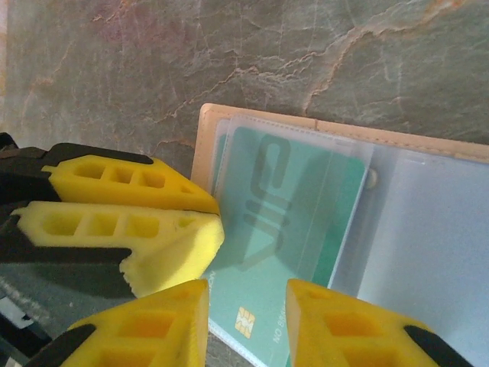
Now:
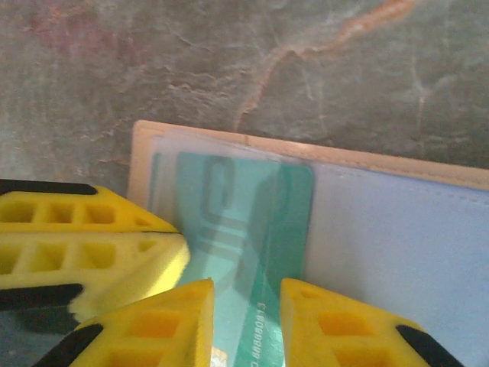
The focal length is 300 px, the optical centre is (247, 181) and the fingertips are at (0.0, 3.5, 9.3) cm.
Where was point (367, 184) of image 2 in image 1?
[448, 170]
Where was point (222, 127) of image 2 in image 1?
[290, 109]
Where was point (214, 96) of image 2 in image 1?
[282, 78]
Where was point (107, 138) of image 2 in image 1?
[170, 119]
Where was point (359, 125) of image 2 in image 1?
[441, 106]
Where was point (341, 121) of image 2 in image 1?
[420, 102]
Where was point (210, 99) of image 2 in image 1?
[278, 82]
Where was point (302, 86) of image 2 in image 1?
[379, 67]
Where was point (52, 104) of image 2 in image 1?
[118, 88]
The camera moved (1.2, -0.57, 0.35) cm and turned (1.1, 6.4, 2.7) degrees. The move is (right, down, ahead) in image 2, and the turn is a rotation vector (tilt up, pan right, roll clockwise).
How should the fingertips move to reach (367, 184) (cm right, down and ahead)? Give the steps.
Match in image 1: (448, 170)
Lens distortion: small
Corrected for the turn = (448, 170) rotated by (-1.1, -6.4, -2.7) degrees = (402, 168)
Shift in x = 402 - 367 = 35 px
Pixels from centre = 402 - 247 = 155 px
Depth = (focal length * move right - pixels from centre * move ahead) / shift = (300 * 1.2 - 155 * 0.35) / 35 = (360 - 54.25) / 35 = 305.75 / 35 = 8.7 cm
Right of the camera = (x - centre x) * depth / focal length = (367 - 247) * 8.7 / 300 = 3.5 cm
Down from the camera = (y - centre y) * depth / focal length = (184 - 181) * 8.7 / 300 = 0.1 cm
From the fingertips = (right, down, depth) - fingertips = (3.5, 0.1, 8.7) - (0.0, 3.5, 9.3) = (3.5, -3.4, -0.6) cm
Would the fingertips close on that exact spot? no
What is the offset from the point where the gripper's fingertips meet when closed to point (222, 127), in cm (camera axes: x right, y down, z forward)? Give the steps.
Match in image 1: (290, 109)
Lens distortion: small
Corrected for the turn = (290, 109) rotated by (-1.1, -6.4, -2.7) degrees = (253, 115)
Shift in x = 253 - 222 = 31 px
Pixels from centre = 253 - 247 = 6 px
Depth = (focal length * move right - pixels from centre * move ahead) / shift = (300 * 1.2 - 6 * 0.35) / 31 = (360 - 2.1) / 31 = 357.9 / 31 = 11.5 cm
Right of the camera = (x - centre x) * depth / focal length = (222 - 247) * 11.5 / 300 = -1.0 cm
Down from the camera = (y - centre y) * depth / focal length = (127 - 181) * 11.5 / 300 = -2.1 cm
From the fingertips = (right, down, depth) - fingertips = (-1.0, -2.1, 11.5) - (0.0, 3.5, 9.3) = (-1.0, -5.6, 2.2) cm
Would the fingertips close on that exact spot? no
